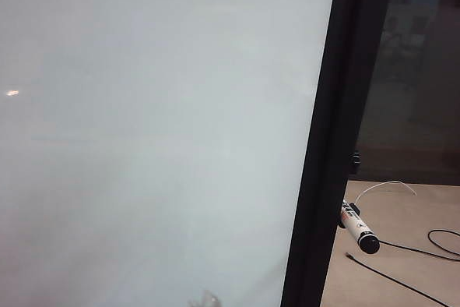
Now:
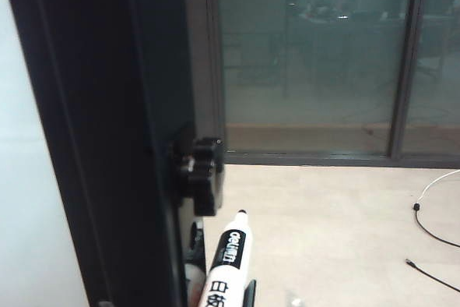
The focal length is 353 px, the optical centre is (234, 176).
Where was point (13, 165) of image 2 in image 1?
[289, 155]
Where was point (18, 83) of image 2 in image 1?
[304, 128]
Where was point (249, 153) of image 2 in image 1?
hidden
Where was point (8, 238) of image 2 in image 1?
[273, 182]
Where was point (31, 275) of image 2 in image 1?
[276, 198]
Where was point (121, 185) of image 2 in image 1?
[339, 162]
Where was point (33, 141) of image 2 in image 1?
[300, 147]
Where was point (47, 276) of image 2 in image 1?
[282, 198]
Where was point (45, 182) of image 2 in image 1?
[298, 161]
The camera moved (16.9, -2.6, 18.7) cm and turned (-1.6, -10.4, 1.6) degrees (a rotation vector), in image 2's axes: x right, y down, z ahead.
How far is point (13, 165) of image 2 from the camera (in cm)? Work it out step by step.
Same point in image 1: (289, 155)
Lens distortion: small
With the camera's turn undone = (289, 155) rotated by (1.6, 10.4, -1.6) degrees = (357, 141)
Parallax in x = 357 − 13 = 344 px
Pixels from centre = 357 − 234 = 123 px
Depth = (focal length × move right − pixels from centre × move ahead) ÷ parallax = (353 × 16.9 − 123 × 18.7) ÷ 344 = (5965.7 − 2300.1) ÷ 344 = 3665.6 ÷ 344 = 10.7 cm
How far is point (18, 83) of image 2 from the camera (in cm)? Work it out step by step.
Same point in image 1: (304, 128)
Lens distortion: small
With the camera's turn undone = (304, 128) rotated by (1.6, 10.4, -1.6) degrees = (373, 112)
Parallax in x = 373 − 18 = 355 px
Pixels from centre = 373 − 234 = 139 px
Depth = (focal length × move right − pixels from centre × move ahead) ÷ parallax = (353 × 16.9 − 139 × 18.7) ÷ 355 = (5965.7 − 2599.3) ÷ 355 = 3366.4 ÷ 355 = 9.5 cm
